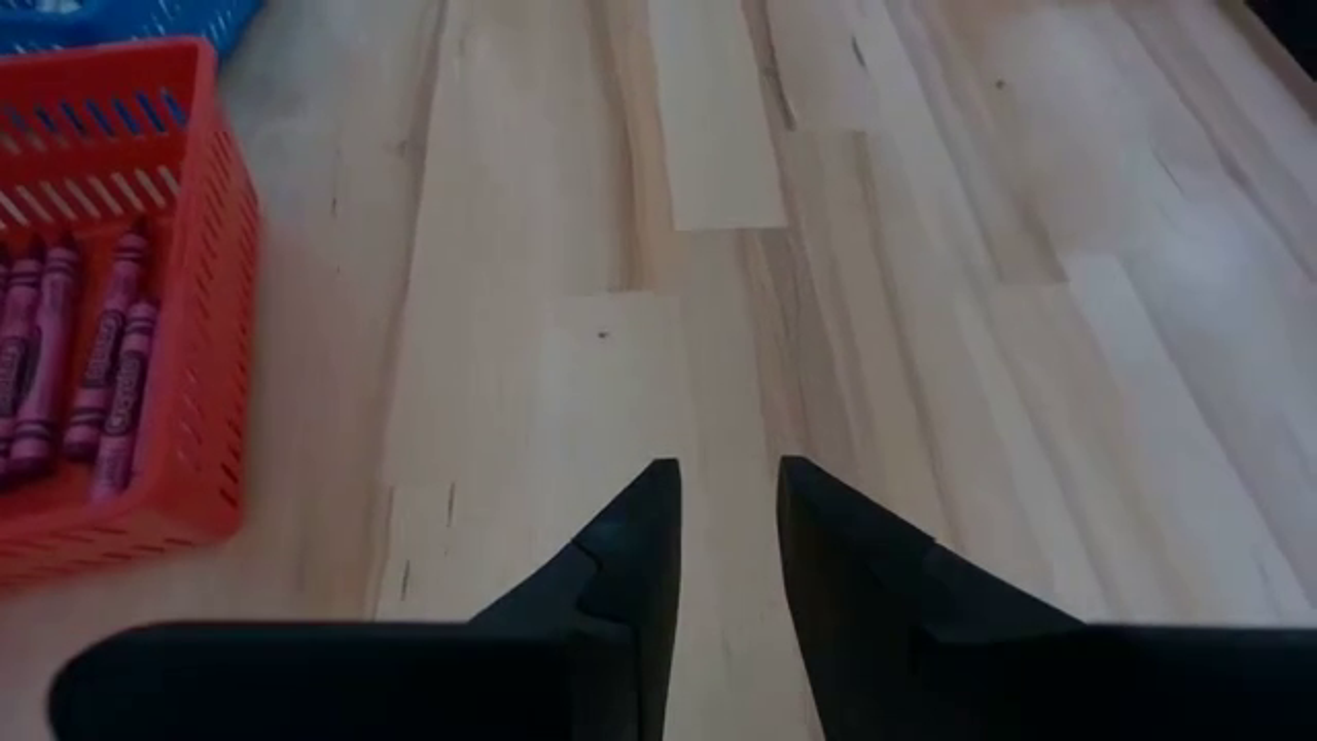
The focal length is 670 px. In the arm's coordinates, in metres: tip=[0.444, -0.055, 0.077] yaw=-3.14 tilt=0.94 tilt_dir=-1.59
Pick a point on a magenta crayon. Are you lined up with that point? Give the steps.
Magenta crayon: at (134, 248)
Going straight down, the gripper lands at: (696, 609)
Offset right in the image ≈ -0.187 m
Offset up in the image ≈ 0.110 m
Image right, in the arm's axes = (cos(yaw), sin(yaw)) = (cos(-3.14), sin(-3.14)) = (-1.000, -0.002)
Image up, in the arm's axes = (-sin(yaw), cos(yaw)) = (0.002, -1.000)
Move = offset right × image right + offset up × image up = -0.187 × (-1.000, -0.002) + 0.110 × (0.002, -1.000) = (0.187, -0.110) m
New position = tip + move = (0.444, -0.055) + (0.187, -0.110) = (0.631, -0.165) m
Distance to move = √(0.187² + (-0.110)²) = 0.217 m
Lined up (within 0.02 m)? 0.217 ≥ 0.02, so no
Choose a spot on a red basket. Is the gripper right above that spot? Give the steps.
Red basket: at (120, 153)
Going straight down, the gripper lands at: (696, 609)
Offset right in the image ≈ -0.186 m
Offset up in the image ≈ 0.130 m
Image right, in the arm's axes = (cos(yaw), sin(yaw)) = (cos(-3.14), sin(-3.14)) = (-1.000, -0.002)
Image up, in the arm's axes = (-sin(yaw), cos(yaw)) = (0.002, -1.000)
Move = offset right × image right + offset up × image up = -0.186 × (-1.000, -0.002) + 0.130 × (0.002, -1.000) = (0.186, -0.130) m
New position = tip + move = (0.444, -0.055) + (0.186, -0.130) = (0.630, -0.185) m
Distance to move = √(0.186² + (-0.130)²) = 0.227 m
Lined up (within 0.02 m)? 0.227 ≥ 0.02, so no
